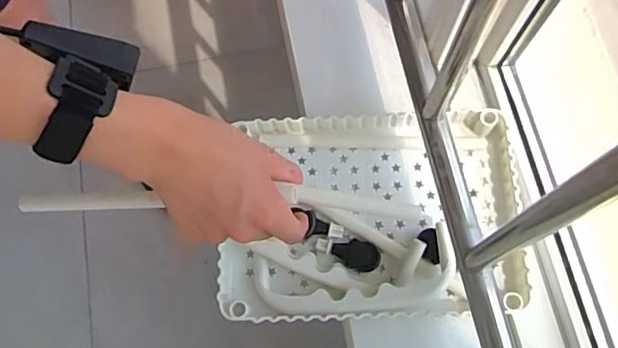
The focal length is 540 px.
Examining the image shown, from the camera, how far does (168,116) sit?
337 mm

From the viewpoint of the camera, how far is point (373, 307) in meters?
0.49

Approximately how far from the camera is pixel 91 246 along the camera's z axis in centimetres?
98.8

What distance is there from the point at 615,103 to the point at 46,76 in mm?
616

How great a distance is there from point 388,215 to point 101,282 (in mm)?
647

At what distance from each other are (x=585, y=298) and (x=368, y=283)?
7.74 inches

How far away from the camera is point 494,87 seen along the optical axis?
21.87 inches

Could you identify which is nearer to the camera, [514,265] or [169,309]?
[514,265]

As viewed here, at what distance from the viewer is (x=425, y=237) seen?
0.51 meters

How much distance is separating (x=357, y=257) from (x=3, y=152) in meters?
0.82

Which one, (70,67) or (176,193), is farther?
(176,193)

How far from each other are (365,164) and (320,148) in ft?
0.17

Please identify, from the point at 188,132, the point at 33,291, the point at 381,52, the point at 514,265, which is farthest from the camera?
the point at 33,291

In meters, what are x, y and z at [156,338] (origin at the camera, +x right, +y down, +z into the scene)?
(-0.270, 0.292, 0.952)

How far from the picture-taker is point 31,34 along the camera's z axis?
1.091 ft

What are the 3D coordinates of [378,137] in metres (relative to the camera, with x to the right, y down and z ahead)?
(0.073, -0.038, 0.562)

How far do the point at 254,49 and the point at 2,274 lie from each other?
0.64 metres

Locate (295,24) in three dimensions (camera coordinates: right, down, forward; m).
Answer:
(-0.015, -0.168, 0.604)

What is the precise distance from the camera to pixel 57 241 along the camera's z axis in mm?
988

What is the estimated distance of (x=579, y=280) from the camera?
0.49 metres

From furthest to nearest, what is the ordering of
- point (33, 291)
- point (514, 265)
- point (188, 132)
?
point (33, 291), point (514, 265), point (188, 132)

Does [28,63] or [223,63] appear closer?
[28,63]

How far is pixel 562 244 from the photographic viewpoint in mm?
502
